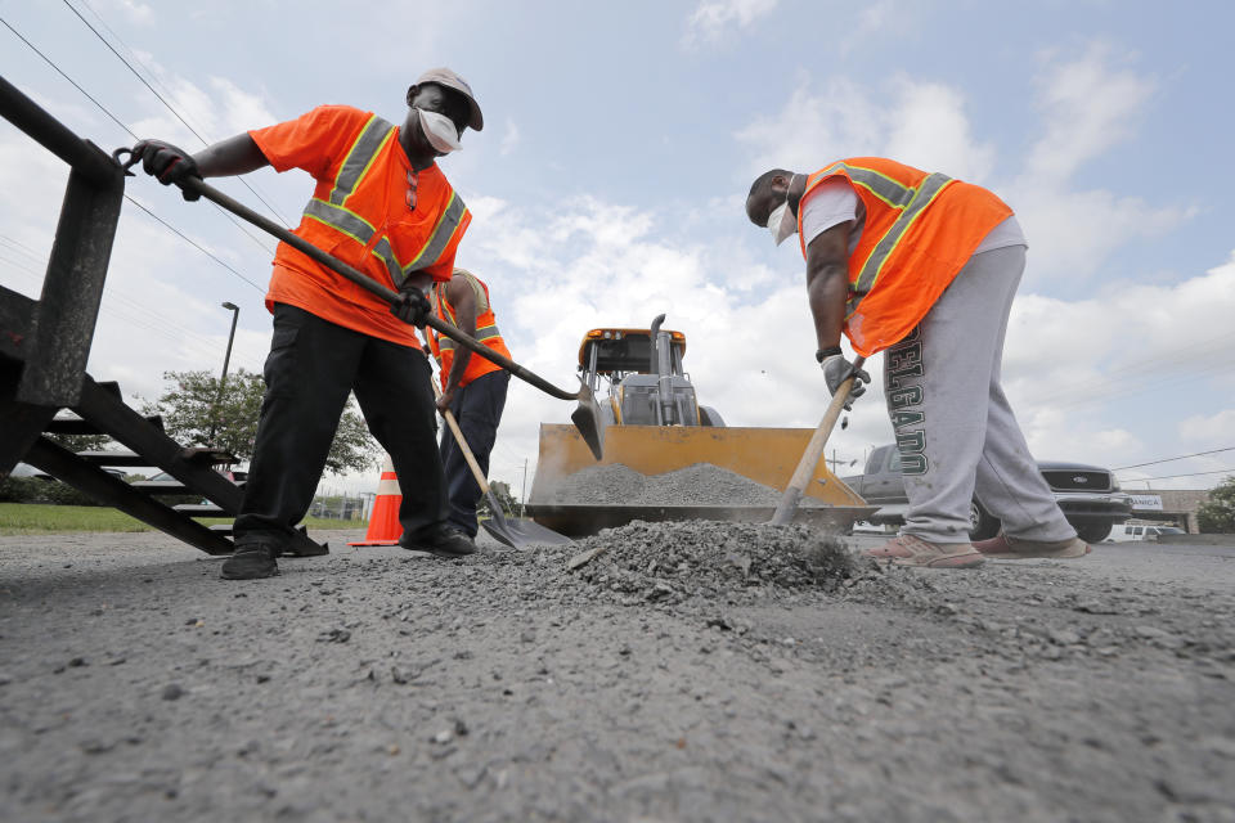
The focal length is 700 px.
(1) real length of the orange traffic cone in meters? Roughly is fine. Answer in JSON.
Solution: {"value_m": 0.6}
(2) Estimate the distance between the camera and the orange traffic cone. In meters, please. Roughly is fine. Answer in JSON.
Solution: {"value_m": 4.6}
